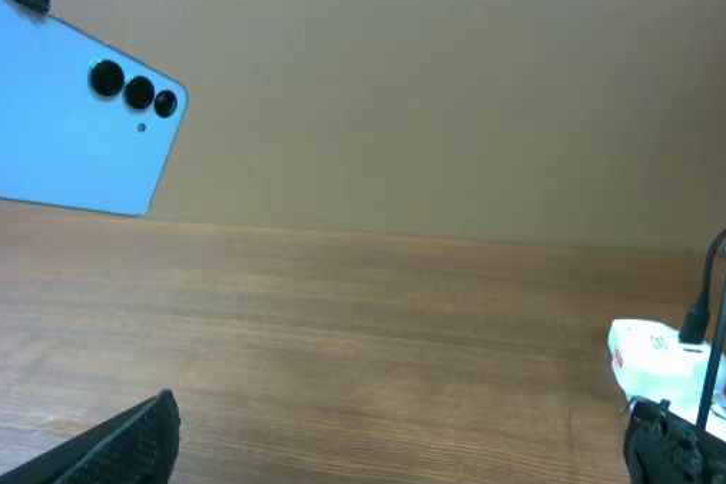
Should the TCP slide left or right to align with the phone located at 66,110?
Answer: Left.
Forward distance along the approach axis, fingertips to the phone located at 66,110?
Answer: 11.2 centimeters.
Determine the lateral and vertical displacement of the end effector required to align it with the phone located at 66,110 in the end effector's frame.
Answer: 13.1 centimeters to the left / 4.6 centimeters up.
